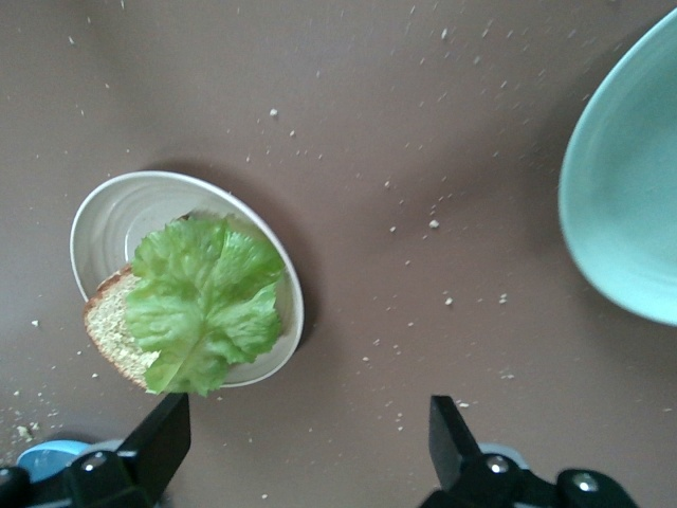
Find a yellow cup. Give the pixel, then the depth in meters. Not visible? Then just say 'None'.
None
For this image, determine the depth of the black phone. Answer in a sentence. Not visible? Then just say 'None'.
None
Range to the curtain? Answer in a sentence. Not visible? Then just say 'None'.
None
The spot at x=447, y=481 or the spot at x=291, y=113, farther from camera? Tell me briefly.
The spot at x=291, y=113, by depth.
Check whether the spot at x=197, y=254 lies at a greater depth than the spot at x=191, y=466. Yes or no?
No.
